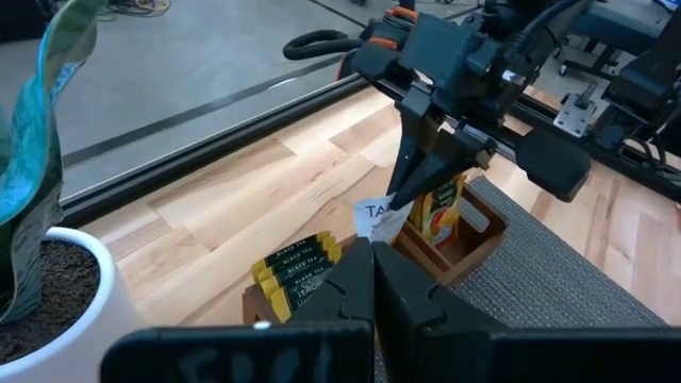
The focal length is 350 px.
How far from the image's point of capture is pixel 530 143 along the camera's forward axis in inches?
8.13

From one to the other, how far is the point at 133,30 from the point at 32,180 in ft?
9.200

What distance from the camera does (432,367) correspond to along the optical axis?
0.056 metres

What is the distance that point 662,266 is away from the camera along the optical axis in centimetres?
42.7

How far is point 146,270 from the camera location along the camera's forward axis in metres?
0.289

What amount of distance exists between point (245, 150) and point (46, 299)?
0.838 feet

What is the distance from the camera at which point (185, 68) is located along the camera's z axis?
212.2cm

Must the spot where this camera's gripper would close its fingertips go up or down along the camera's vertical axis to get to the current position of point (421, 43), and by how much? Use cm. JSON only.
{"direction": "up", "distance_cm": 10.6}

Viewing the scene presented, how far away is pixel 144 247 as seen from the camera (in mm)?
304

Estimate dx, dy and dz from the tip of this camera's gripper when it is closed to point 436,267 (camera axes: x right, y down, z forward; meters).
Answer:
(0.073, 0.046, 0.197)

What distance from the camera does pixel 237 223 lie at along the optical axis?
1.122 ft

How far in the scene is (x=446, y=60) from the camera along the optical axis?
7.41 inches

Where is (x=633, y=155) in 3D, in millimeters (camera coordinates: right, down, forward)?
(492, -66, 578)

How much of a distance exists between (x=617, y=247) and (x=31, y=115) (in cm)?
56.4

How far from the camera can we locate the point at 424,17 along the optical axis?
0.194m

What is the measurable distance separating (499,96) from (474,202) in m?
0.145

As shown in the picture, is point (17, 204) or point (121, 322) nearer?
point (17, 204)

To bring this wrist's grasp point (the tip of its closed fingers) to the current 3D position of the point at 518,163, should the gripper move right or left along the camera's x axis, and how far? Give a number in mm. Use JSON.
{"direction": "right", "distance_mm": 96}

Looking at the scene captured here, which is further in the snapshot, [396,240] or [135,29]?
[135,29]

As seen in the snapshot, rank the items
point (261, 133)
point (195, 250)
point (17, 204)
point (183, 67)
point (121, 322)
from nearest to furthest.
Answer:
point (17, 204)
point (121, 322)
point (195, 250)
point (261, 133)
point (183, 67)

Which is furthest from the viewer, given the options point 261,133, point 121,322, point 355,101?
point 355,101

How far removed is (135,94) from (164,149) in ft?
1.678

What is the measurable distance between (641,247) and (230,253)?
50.8cm

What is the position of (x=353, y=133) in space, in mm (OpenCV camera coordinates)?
(14, -87, 489)

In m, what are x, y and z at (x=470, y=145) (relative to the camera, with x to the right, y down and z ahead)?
(0.085, -0.033, 0.231)

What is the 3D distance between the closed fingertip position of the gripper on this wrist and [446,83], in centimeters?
12.4

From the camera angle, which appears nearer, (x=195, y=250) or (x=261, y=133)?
(x=195, y=250)
